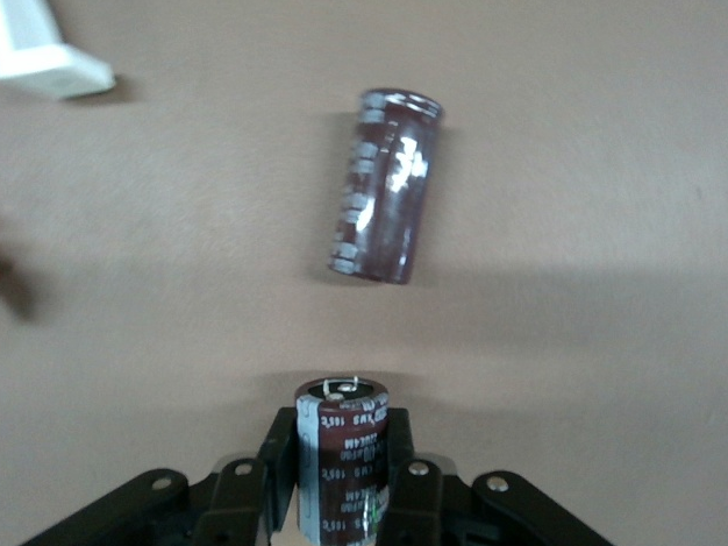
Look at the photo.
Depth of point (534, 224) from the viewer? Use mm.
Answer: Around 173 millimeters.
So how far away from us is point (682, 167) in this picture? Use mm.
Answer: Its depth is about 173 millimeters.
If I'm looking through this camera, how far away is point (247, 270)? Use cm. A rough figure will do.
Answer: The camera is 17 centimeters from point (247, 270).
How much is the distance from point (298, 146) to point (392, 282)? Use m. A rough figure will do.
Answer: They're about 0.07 meters apart.
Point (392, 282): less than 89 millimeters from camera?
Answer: nope
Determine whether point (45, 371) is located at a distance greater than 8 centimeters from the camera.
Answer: yep
